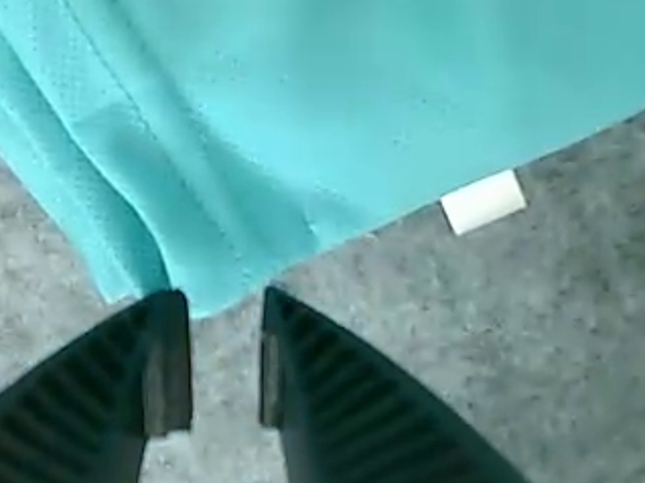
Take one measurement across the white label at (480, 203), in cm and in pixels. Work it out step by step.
Real span ≈ 1.4 cm
Edges: (447, 217), (522, 186)
Apparent span = √((522 - 447)² + (217 - 186)²) = 81 px
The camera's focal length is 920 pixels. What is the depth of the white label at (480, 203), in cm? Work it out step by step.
Distance = focal length · real span / apparent span = 920 · 1.4 / 81 = 15.9 cm
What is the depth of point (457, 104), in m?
0.157
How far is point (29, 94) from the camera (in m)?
0.150
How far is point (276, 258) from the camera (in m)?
0.161
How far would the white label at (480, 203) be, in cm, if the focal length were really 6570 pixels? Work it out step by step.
Distance = focal length · real span / apparent span = 6570 · 1.4 / 81 = 113.6 cm
